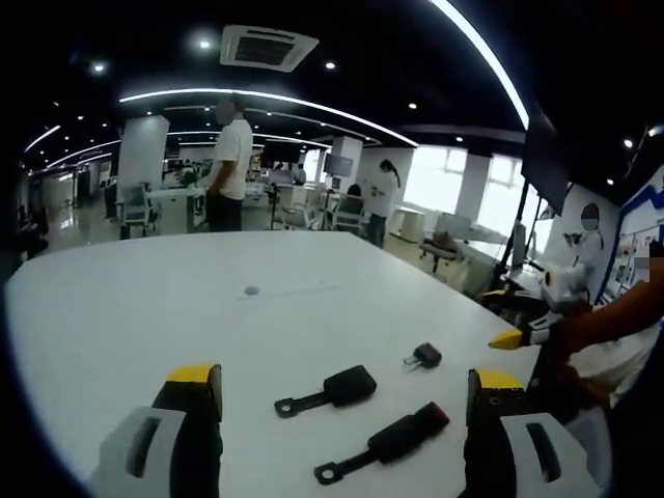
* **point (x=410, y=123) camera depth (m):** 4.07
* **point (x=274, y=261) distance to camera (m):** 0.74
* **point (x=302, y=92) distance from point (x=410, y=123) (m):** 2.47
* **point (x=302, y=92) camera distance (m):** 3.30
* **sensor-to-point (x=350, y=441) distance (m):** 0.23
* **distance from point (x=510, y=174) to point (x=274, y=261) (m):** 4.75
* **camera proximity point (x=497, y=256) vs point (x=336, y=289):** point (x=336, y=289)
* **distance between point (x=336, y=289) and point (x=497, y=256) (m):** 1.92
